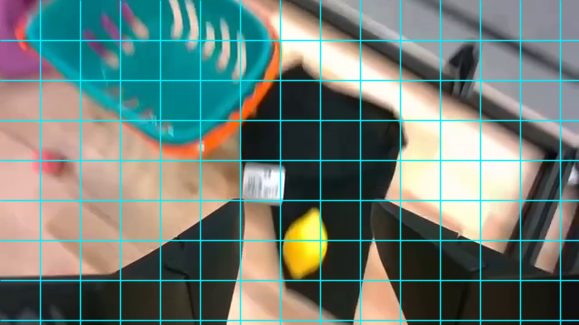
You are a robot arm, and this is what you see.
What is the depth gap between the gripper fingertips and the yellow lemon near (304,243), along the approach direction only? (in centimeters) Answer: 16.0
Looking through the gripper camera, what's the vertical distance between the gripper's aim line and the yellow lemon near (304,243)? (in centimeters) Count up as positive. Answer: -13.1
